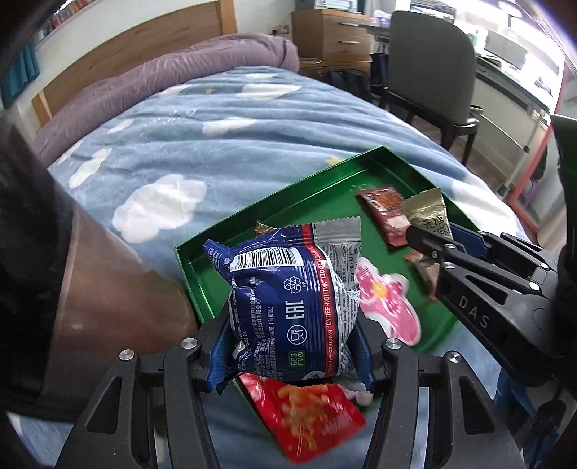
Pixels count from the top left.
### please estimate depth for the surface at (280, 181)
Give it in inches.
The camera is 11.0 inches from the surface at (280, 181).

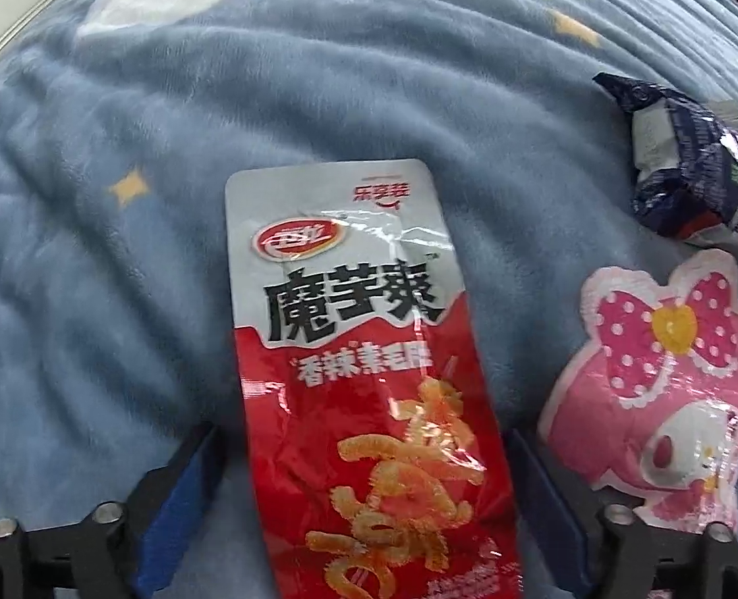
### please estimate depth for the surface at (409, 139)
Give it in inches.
The camera is 4.8 inches from the surface at (409, 139).

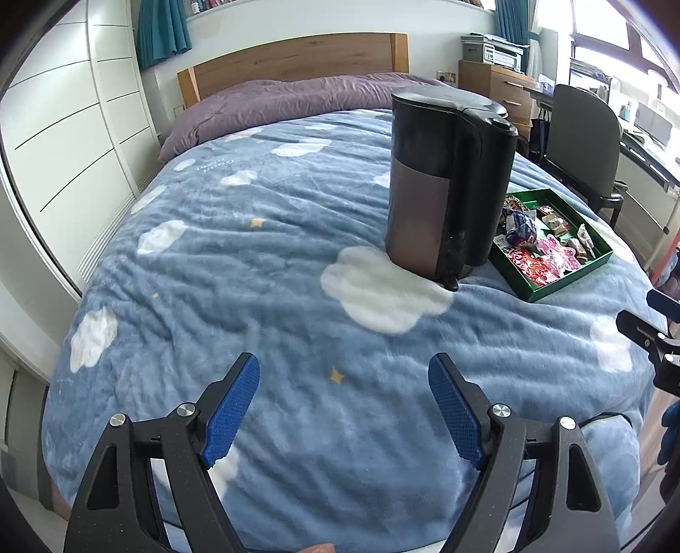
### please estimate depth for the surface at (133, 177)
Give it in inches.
The camera is 40.5 inches from the surface at (133, 177).

